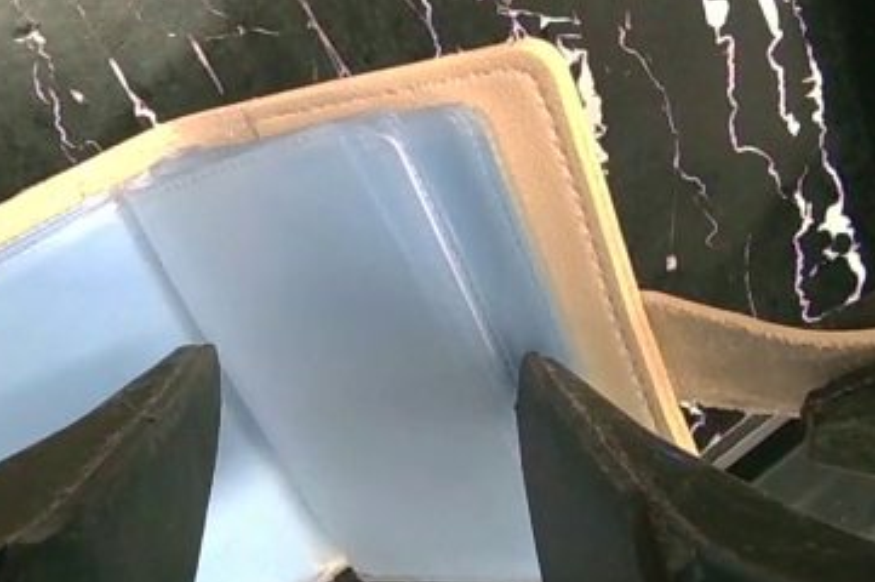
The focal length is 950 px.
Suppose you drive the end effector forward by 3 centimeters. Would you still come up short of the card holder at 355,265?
no
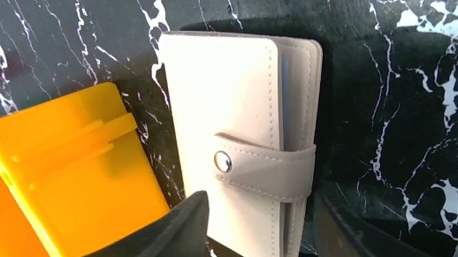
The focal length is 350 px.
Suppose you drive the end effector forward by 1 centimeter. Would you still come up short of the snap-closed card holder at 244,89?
yes
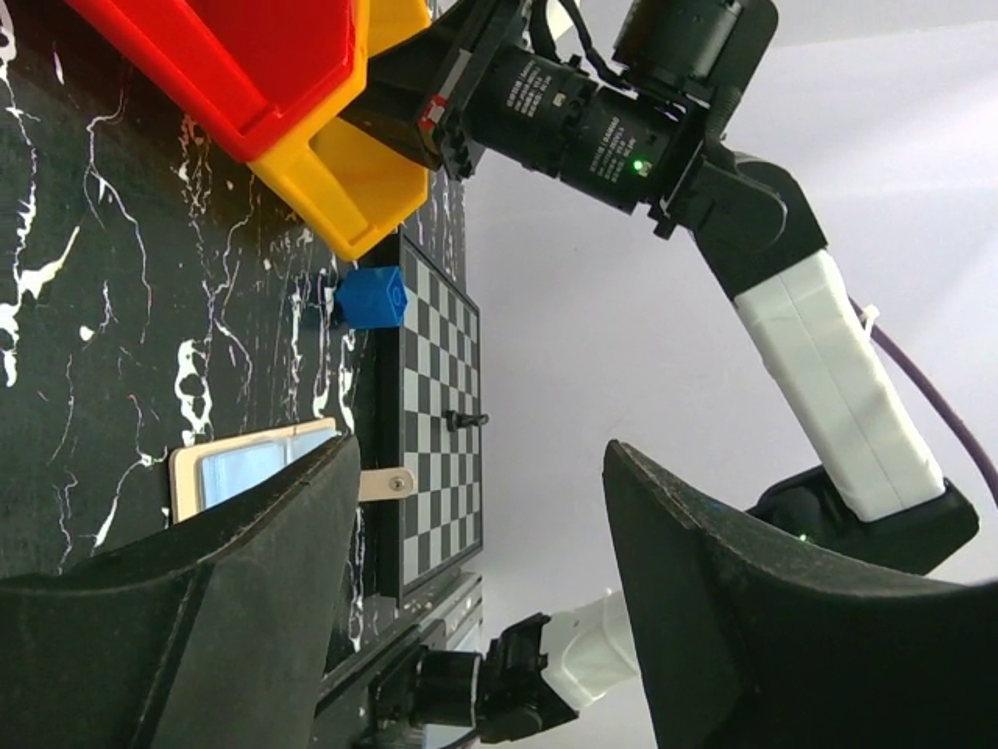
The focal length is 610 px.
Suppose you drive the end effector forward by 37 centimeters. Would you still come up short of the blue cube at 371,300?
no
